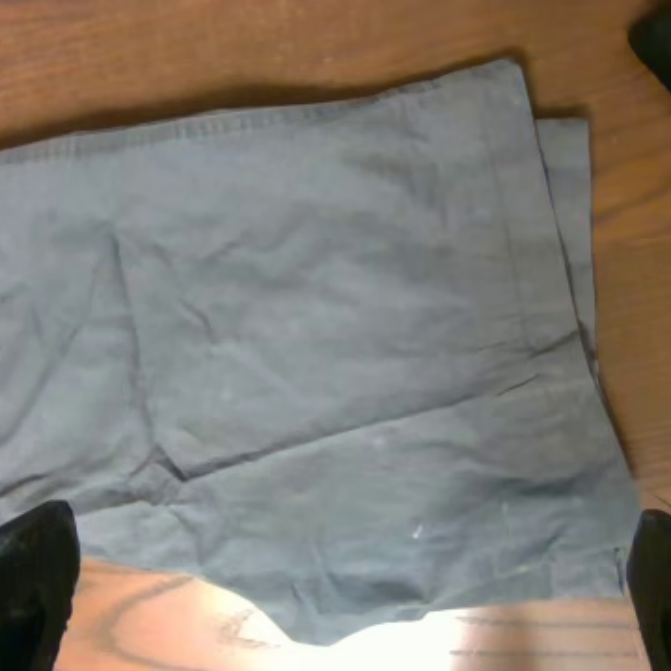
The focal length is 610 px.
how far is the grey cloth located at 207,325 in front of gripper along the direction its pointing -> approx. 28.7 centimeters
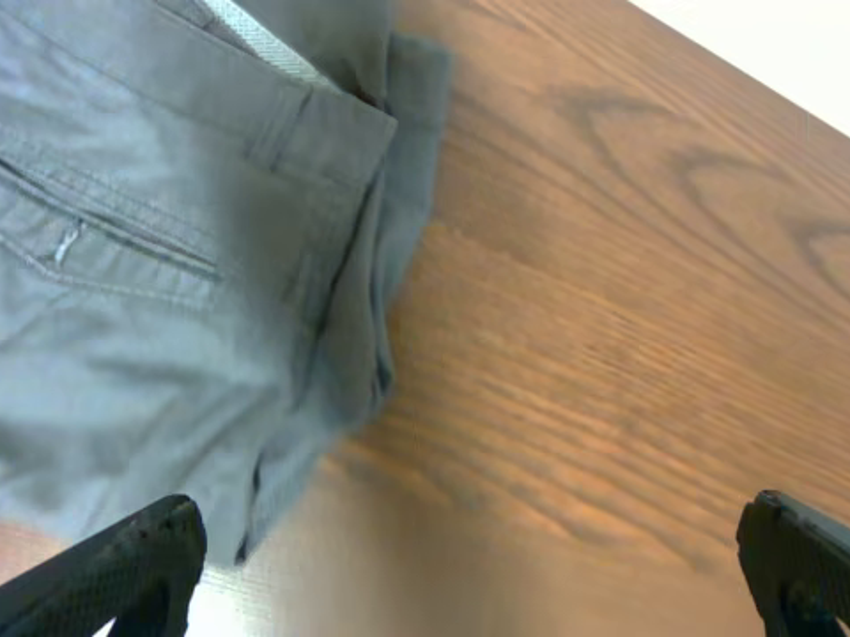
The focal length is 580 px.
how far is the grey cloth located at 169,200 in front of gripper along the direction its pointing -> approx. 18.6 centimeters
